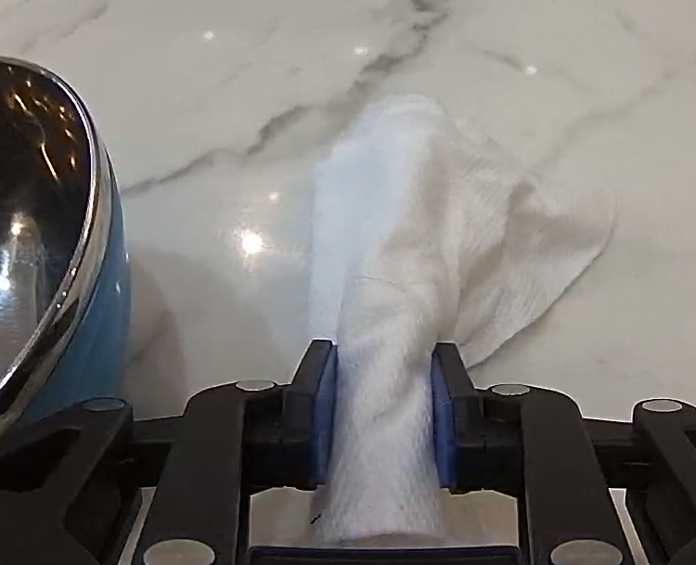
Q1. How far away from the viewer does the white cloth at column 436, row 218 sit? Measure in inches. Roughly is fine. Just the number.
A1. 6

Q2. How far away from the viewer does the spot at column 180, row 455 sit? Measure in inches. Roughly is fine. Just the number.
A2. 3

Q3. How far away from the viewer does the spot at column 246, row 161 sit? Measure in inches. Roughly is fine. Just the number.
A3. 9

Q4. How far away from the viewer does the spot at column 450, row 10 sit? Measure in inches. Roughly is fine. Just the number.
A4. 11

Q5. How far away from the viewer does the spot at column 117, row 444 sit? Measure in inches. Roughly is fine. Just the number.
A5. 3

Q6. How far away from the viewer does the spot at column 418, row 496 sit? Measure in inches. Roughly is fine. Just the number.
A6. 4

